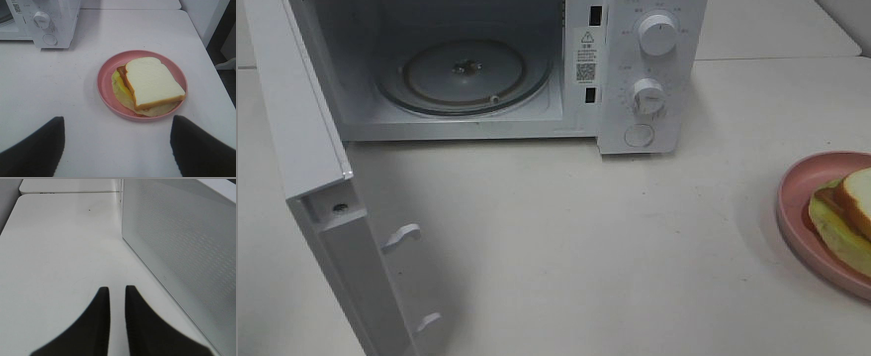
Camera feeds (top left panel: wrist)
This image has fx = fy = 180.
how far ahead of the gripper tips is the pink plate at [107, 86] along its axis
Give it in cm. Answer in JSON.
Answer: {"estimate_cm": 31.1}
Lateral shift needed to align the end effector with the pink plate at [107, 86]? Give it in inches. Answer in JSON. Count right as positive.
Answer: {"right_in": -0.8}
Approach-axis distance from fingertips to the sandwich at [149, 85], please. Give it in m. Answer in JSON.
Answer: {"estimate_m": 0.259}
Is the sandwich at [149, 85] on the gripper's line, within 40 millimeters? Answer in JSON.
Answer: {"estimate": false}
